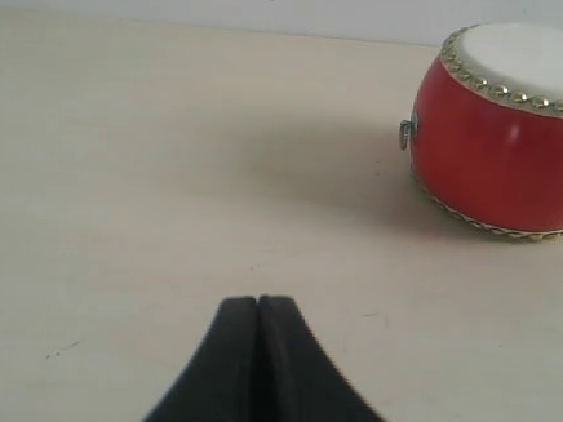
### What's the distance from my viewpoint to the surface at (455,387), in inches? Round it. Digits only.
13

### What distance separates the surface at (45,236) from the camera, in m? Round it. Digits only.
0.39

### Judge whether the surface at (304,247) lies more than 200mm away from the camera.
Yes.

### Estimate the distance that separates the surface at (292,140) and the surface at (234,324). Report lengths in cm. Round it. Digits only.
40

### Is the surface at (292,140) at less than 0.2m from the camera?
No.

